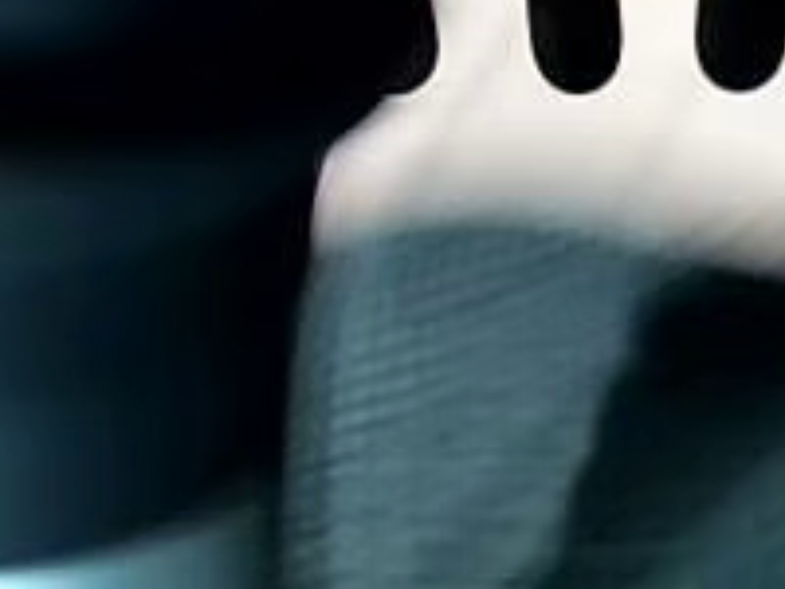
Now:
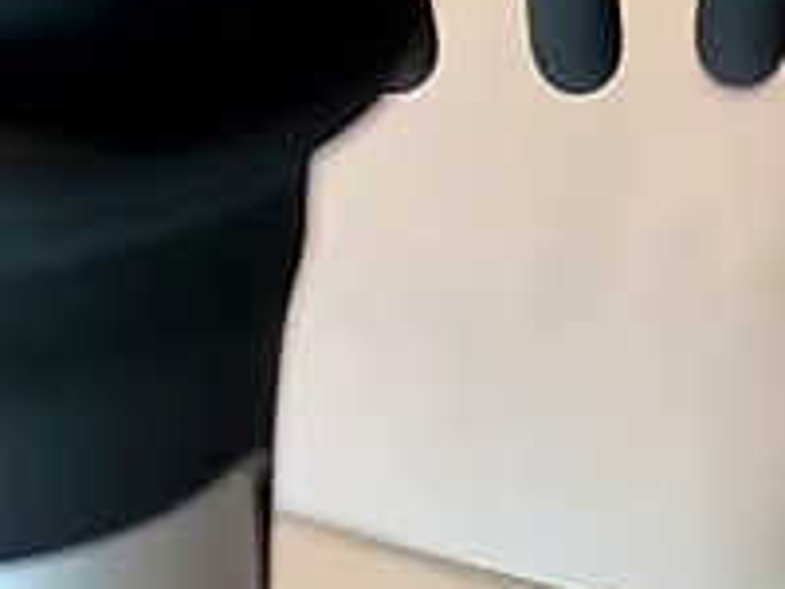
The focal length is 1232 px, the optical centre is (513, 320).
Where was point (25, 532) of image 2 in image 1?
on the gripper
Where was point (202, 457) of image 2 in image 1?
on the gripper
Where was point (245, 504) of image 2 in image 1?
on the gripper
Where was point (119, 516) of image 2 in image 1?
on the gripper
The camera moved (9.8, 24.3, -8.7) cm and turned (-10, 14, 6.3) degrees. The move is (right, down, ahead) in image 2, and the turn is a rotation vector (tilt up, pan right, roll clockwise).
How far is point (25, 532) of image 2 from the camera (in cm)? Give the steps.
In image 1: it moves with the camera, so can't triangulate
Depth ≈ 6.6 cm
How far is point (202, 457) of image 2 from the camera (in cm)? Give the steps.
In image 1: it moves with the camera, so can't triangulate
Depth ≈ 7.1 cm
